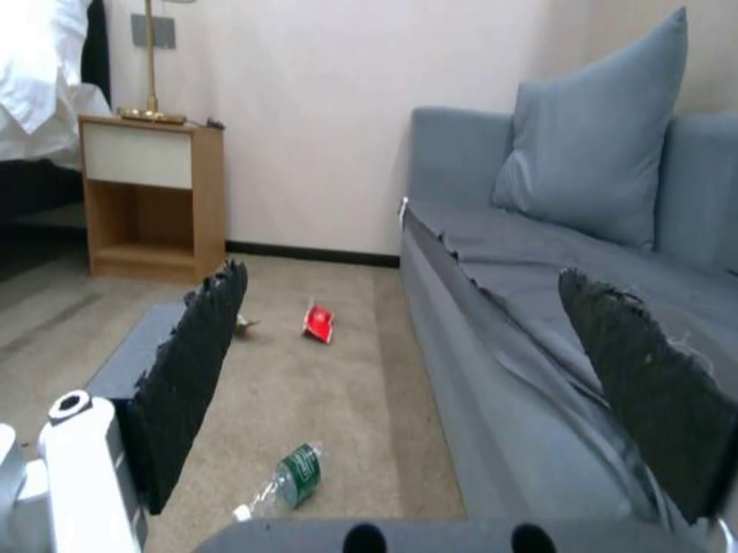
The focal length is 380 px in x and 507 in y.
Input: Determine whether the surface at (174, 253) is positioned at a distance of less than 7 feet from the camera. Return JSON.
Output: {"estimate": true}
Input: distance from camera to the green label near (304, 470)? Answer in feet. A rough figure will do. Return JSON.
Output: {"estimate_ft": 2}
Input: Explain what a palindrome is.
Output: A palindrome is a word or phrase that reads the same forwards and backwards, such as "level".
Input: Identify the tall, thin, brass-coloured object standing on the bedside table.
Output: It is a lamp, with only its base and stem mostly in view.
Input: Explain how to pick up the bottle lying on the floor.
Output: Grip it gently around the middle so that the thin plastic doesn't get crushed.
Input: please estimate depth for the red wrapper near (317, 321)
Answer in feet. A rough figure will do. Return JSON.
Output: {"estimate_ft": 4}
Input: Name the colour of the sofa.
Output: Greyish blue
